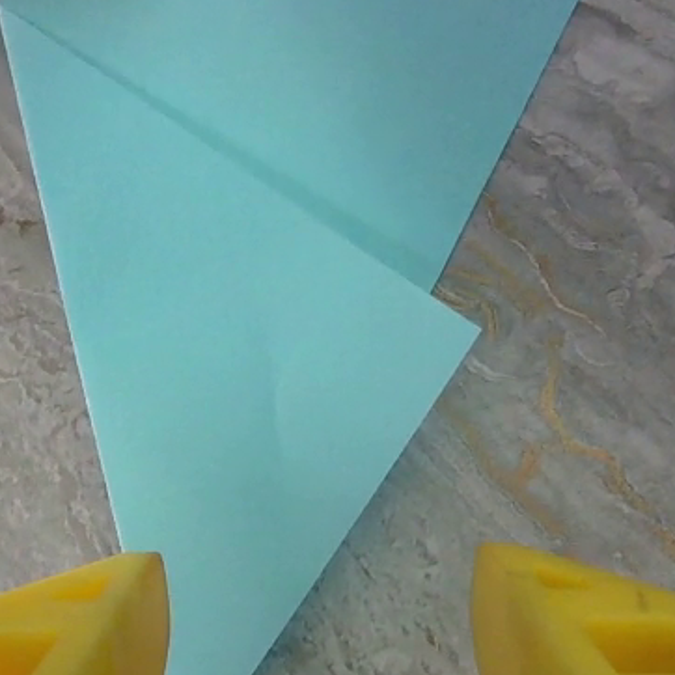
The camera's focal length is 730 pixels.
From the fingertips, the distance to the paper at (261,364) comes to 1.8 in.
